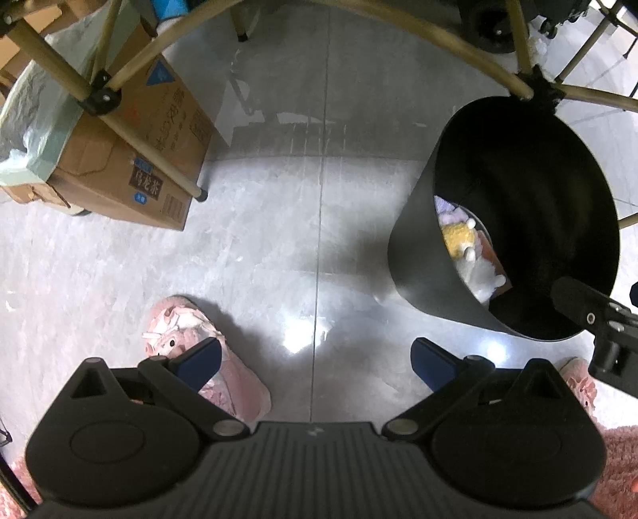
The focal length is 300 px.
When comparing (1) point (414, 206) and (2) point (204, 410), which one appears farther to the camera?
(1) point (414, 206)

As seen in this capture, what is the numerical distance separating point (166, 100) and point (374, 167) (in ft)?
1.169

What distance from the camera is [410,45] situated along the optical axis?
0.511 m

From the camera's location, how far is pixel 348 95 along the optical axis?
0.505m

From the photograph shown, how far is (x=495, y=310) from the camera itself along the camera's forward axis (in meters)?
0.352

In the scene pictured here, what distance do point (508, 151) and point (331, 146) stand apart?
304 millimetres

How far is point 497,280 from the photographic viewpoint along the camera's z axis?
26.1 cm

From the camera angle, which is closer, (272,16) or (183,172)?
(183,172)

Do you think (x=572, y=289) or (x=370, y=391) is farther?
(x=370, y=391)

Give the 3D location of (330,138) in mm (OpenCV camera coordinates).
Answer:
(23, -230, 497)

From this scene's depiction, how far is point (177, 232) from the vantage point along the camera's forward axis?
19.65 inches

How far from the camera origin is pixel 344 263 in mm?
471

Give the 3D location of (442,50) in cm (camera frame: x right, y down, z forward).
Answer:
(28.6, -49.7, 50.5)

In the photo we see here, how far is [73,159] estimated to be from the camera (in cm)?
21.6

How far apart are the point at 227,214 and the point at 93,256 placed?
33.5cm

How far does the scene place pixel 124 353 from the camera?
18.98 inches
